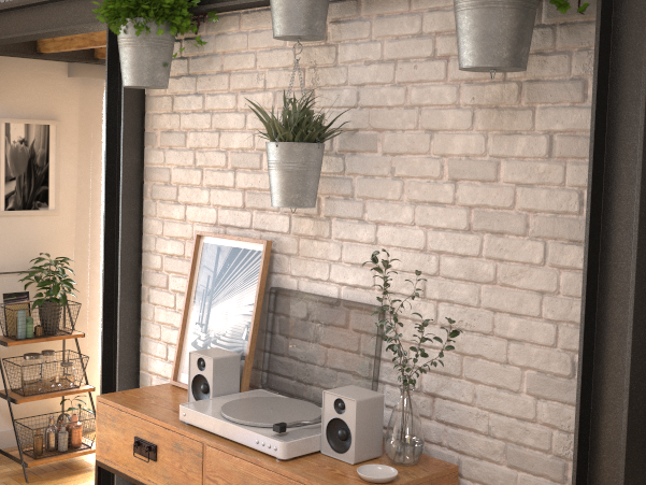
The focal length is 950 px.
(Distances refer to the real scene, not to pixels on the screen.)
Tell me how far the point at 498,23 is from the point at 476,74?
356 millimetres

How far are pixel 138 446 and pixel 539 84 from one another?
173 cm

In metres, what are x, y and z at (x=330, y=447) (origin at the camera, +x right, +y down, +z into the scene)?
(0.02, 0.60, 2.79)

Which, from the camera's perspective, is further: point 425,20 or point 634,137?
point 425,20

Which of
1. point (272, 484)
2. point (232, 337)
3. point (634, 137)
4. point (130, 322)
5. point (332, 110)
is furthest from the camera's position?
point (130, 322)

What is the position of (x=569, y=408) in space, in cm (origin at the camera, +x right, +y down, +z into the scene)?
(64, 43, 254)

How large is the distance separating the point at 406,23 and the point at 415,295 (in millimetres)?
819

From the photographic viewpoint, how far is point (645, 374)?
2.36 m

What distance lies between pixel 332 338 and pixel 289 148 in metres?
0.65

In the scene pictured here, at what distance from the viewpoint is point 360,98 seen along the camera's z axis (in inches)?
119

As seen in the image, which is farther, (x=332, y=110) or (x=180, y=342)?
(x=180, y=342)

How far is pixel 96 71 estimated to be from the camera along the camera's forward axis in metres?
5.84

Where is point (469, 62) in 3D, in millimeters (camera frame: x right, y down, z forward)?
(366, -451, 2400)

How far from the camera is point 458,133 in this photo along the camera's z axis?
9.02 feet

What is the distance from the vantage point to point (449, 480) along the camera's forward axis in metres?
2.74

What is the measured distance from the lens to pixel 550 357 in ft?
8.43

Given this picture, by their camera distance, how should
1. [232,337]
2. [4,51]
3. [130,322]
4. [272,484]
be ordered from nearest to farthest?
[272,484] < [232,337] < [130,322] < [4,51]

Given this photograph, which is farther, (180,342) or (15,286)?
(15,286)

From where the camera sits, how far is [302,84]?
295 cm

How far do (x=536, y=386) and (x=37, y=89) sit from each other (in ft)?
13.3

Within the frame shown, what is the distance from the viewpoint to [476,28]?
2.37m

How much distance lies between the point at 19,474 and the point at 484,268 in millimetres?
3566

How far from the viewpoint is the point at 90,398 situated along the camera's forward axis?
5.63 meters
